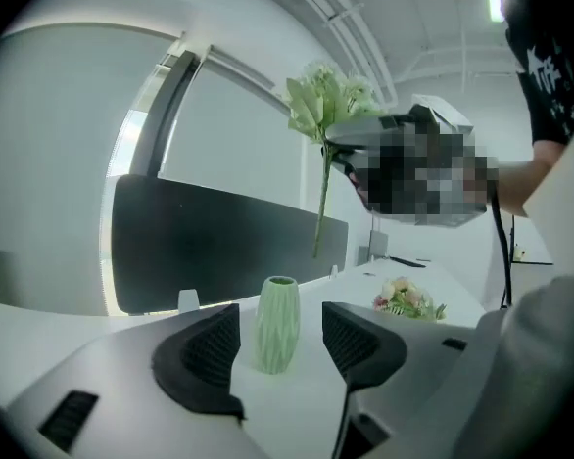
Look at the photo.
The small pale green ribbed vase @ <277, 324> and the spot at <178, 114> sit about 67.3 centimetres from each other.
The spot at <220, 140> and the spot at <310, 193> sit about 53.2 centimetres from each other.
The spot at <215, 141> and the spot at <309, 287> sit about 63.8 centimetres from each other.
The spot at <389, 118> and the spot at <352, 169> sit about 7.1 centimetres from each other.
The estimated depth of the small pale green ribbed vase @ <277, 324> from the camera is 13.9 centimetres.
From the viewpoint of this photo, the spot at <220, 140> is 49.5 centimetres away.
